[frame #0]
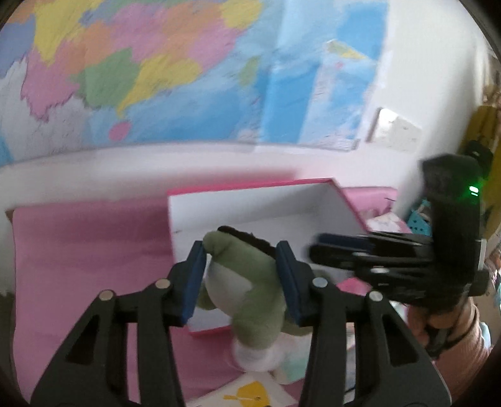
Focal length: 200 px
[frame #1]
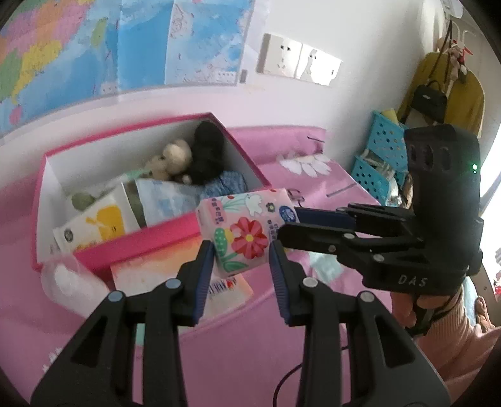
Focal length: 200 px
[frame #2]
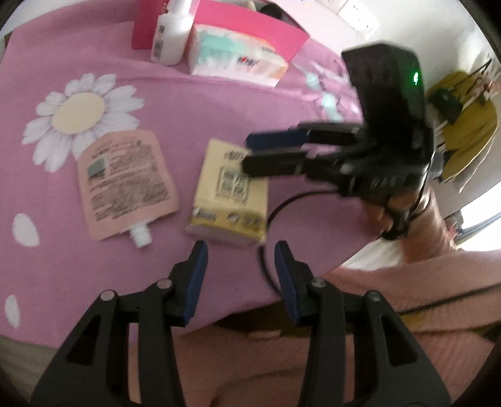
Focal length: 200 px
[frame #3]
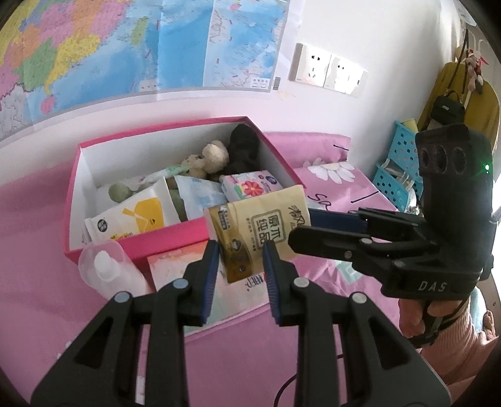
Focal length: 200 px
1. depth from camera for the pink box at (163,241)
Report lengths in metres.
0.173 m.
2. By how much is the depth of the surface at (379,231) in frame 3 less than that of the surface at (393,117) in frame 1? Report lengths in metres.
0.424 m.
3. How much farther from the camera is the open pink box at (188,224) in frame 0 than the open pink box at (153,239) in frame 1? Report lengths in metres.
0.139 m.
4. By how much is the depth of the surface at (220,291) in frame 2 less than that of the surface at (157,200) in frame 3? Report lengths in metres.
0.079 m.
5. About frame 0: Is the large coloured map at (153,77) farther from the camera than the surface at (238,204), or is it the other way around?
The surface at (238,204).
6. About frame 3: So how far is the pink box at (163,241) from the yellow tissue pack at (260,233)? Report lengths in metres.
0.103 m.
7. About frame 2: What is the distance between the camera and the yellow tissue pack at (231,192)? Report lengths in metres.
0.133 m.
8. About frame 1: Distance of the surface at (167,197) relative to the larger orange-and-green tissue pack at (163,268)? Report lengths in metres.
0.090 m.
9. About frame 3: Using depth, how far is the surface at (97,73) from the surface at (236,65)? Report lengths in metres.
0.226 m.
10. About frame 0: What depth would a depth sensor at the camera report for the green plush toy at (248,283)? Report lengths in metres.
0.105 m.
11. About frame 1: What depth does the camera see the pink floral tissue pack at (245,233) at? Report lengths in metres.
0.127 m.
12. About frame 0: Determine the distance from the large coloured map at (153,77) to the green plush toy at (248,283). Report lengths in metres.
0.240 m.
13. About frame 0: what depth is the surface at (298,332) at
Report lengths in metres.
0.114 m.
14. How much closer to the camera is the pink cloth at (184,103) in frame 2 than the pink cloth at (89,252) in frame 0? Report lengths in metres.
0.066 m.
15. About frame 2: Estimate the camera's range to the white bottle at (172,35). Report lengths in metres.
0.150 m.
